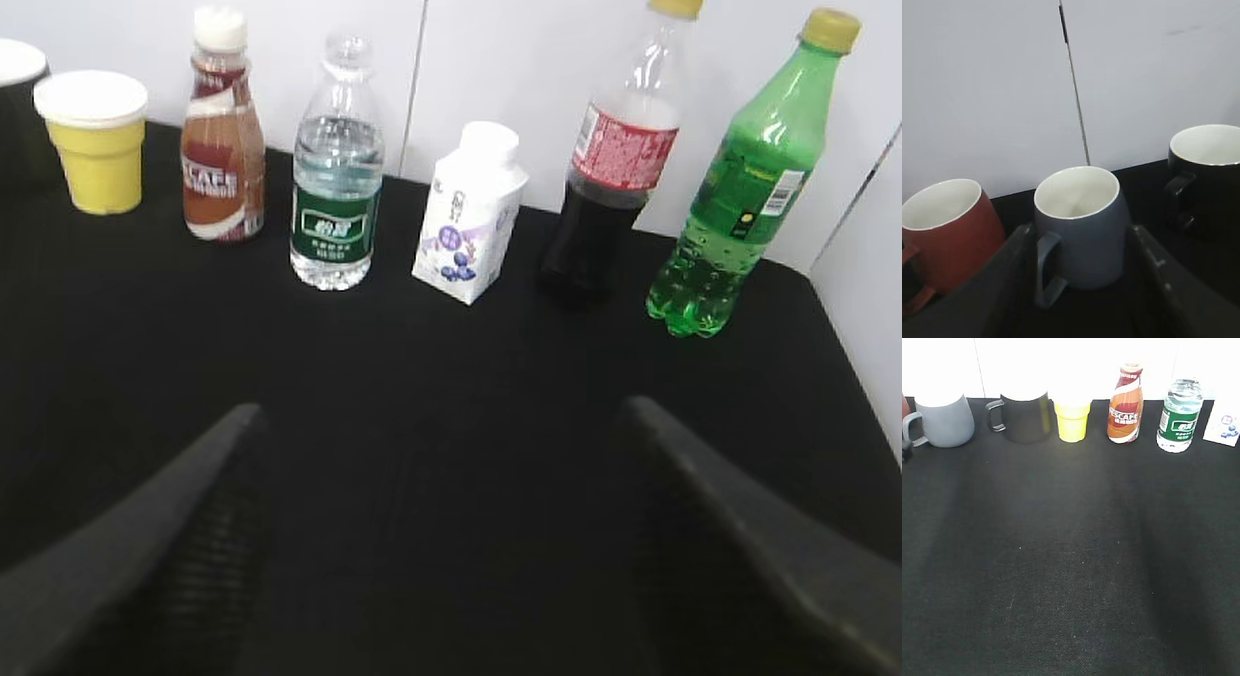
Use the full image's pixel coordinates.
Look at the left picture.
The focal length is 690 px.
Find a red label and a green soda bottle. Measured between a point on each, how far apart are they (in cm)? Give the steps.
Red label: at (605, 175), depth ≈ 45.7 cm
Green soda bottle: at (733, 175), depth ≈ 45.1 cm
Gap across the image ≈ 8.1 cm
Depth gap = 45.7 − 45.1 = 0.6 cm
Distance = √(gap across the image² + depth gap²) = √(8.1² + 0.6²) = 8.1 cm
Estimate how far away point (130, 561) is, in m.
0.074
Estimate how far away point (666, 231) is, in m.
0.653
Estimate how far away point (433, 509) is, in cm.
36.2
